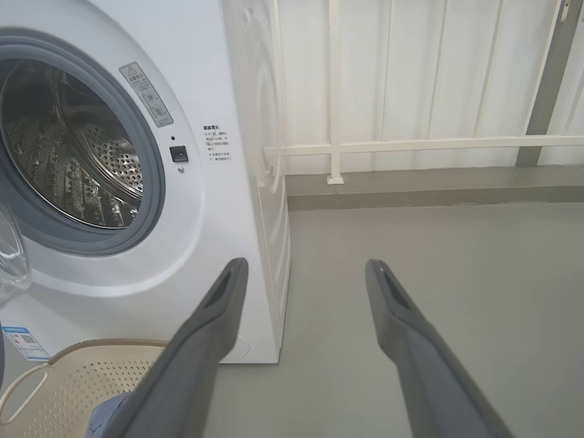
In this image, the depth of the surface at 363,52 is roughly 4 feet.
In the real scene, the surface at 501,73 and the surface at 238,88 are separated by 4 feet, point to point.
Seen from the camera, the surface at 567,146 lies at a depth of 4 feet.
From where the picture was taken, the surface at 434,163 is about 5 feet away.
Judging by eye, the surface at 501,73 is 4 feet from the camera.
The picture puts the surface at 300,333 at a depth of 2 feet.
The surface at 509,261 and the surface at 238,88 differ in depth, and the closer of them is the surface at 238,88.
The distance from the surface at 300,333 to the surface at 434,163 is 4 feet.
